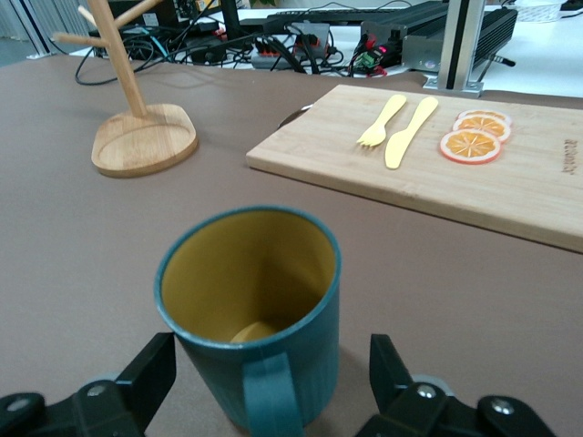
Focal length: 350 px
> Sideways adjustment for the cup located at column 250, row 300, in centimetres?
The TCP must translate sideways to align with the cup located at column 250, row 300, by 2 cm to the left.
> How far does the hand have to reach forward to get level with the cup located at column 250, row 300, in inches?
Measured along the approach axis, the fingertips are short of the cup located at column 250, row 300 by 2 in.
